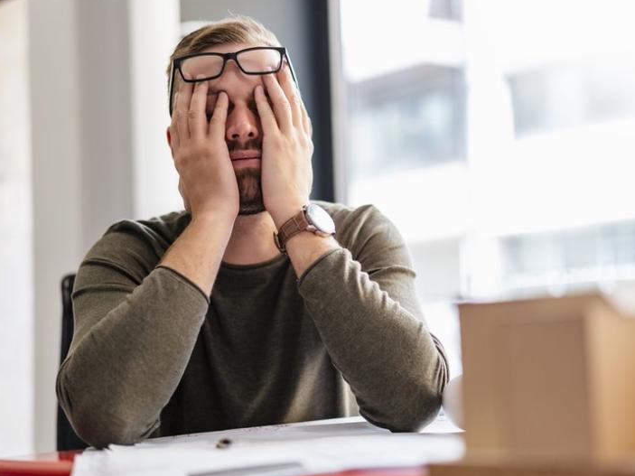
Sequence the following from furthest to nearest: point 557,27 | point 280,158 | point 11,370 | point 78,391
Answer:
point 557,27, point 11,370, point 280,158, point 78,391

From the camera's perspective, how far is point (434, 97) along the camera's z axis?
20.0 ft

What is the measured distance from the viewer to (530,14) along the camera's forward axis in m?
4.81

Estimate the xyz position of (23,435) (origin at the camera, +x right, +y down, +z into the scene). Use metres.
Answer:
(-1.08, 0.73, 3.89)

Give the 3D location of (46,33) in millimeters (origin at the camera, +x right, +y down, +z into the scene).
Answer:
(-760, -573, 2961)

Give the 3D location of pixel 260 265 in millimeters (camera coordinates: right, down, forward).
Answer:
(-86, 41, 1585)

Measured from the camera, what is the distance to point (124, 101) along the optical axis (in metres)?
2.70

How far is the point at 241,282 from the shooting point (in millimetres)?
1576

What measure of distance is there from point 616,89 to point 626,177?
1.49m

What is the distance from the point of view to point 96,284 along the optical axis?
145cm

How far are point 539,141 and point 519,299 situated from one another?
5.35 m

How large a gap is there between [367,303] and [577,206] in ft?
13.6

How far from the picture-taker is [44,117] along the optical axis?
2.96 meters

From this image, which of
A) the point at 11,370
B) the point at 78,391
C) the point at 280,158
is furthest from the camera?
the point at 11,370

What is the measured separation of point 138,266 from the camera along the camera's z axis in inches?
60.4

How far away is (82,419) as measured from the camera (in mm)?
1248

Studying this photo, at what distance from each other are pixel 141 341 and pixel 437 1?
8.76 ft

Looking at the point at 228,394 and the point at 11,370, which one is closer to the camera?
the point at 228,394

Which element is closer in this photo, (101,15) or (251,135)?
(251,135)

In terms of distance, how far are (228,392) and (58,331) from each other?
1514 millimetres

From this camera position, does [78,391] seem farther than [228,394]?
No

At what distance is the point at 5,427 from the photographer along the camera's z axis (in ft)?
12.8

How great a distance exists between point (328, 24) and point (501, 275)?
2795 mm
